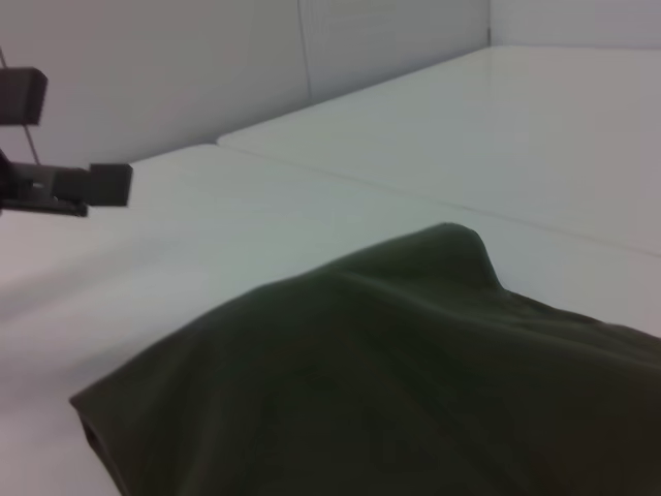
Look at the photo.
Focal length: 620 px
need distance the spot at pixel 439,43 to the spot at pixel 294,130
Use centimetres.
39.5 cm.

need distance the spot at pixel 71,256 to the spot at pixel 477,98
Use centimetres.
54.3 cm.

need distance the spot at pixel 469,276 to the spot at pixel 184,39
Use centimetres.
55.9 cm.

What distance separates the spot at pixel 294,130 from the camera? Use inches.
31.9 in.

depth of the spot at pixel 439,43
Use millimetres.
1067 mm.

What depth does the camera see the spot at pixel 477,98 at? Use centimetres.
82.4 cm.

